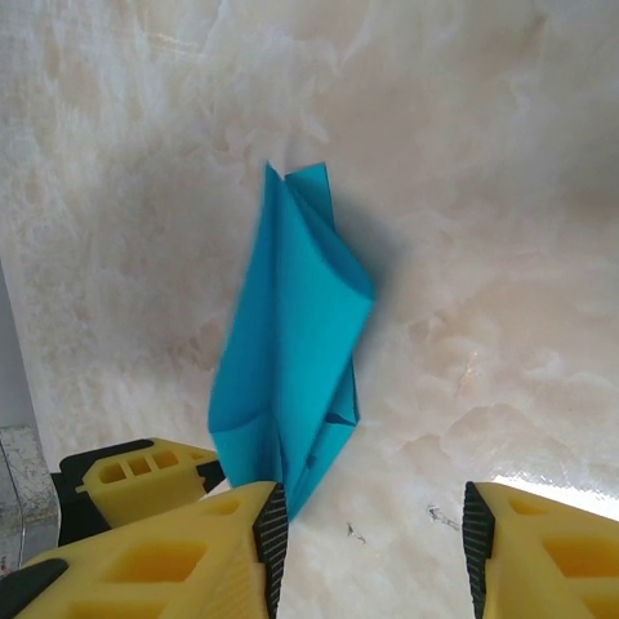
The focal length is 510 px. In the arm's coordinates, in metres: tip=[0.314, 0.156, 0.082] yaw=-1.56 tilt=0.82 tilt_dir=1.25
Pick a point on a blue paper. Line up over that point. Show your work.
Blue paper: at (283, 405)
Going straight down, the gripper lands at: (555, 402)
Offset right in the image ≈ -0.121 m
Offset up in the image ≈ -0.034 m
Image right, in the arm's axes = (cos(yaw), sin(yaw)) = (cos(-1.56), sin(-1.56)) = (0.011, -1.000)
Image up, in the arm's axes = (-sin(yaw), cos(yaw)) = (1.000, 0.011)
Move = offset right × image right + offset up × image up = -0.121 × (0.011, -1.000) + (-0.034) × (1.000, 0.011) = (-0.035, 0.121) m
New position = tip + move = (0.314, 0.156) + (-0.035, 0.121) = (0.279, 0.277) m
Distance to move = √((-0.035)² + 0.121²) = 0.126 m
Already lined up (within 0.02 m)? 0.126 ≥ 0.02, so no
